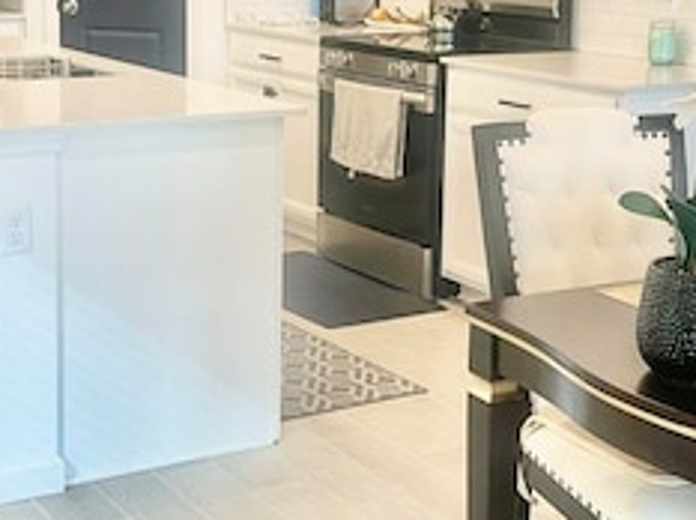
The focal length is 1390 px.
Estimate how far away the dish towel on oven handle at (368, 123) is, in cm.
514.1
